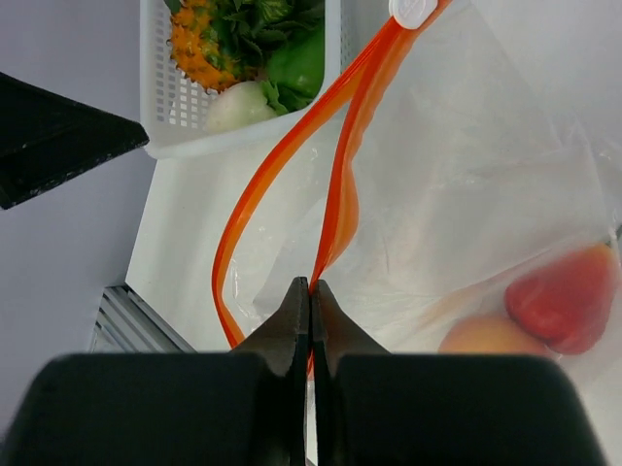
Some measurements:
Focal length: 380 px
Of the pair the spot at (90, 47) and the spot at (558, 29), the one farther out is the spot at (90, 47).
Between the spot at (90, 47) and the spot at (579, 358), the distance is 64 centimeters.
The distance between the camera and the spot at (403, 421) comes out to 3 centimeters.
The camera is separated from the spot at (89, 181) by 58 centimeters.
